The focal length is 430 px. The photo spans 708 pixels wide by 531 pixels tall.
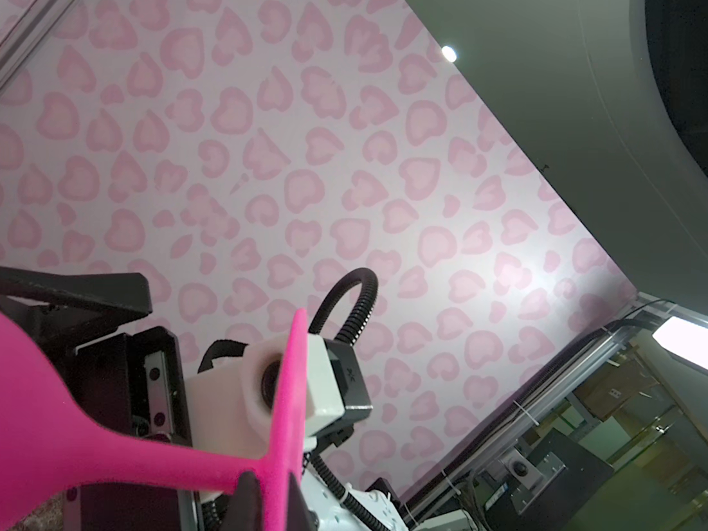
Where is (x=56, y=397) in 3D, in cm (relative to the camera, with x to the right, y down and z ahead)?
(-7.6, 3.2, 9.8)

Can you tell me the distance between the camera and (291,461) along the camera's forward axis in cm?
9.3

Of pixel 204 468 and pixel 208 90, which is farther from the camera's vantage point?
pixel 208 90

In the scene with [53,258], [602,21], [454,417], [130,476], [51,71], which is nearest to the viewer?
[130,476]

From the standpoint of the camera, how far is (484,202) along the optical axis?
0.823 metres

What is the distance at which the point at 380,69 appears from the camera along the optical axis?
726 millimetres

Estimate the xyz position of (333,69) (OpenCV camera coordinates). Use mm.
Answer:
(-40, -302, 707)

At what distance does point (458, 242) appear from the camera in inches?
32.59

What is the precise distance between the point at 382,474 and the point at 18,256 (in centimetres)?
77.4

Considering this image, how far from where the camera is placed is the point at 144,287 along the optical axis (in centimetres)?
18.9

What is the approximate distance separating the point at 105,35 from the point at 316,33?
336mm

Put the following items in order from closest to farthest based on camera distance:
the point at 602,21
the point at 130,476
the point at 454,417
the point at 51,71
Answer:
1. the point at 130,476
2. the point at 51,71
3. the point at 454,417
4. the point at 602,21

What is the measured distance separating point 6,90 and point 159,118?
242mm

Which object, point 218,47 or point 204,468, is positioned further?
point 218,47

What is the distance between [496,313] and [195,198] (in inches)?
22.83

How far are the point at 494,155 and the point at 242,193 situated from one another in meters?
0.442

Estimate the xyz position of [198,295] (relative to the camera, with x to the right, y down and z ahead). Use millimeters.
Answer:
(-282, 51, 735)

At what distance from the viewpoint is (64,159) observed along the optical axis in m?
0.624

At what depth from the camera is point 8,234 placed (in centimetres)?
62.5

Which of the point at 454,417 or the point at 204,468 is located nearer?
the point at 204,468

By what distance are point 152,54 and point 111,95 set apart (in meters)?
0.090

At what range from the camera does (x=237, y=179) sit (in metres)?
0.707

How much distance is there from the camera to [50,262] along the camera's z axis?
2.147 ft
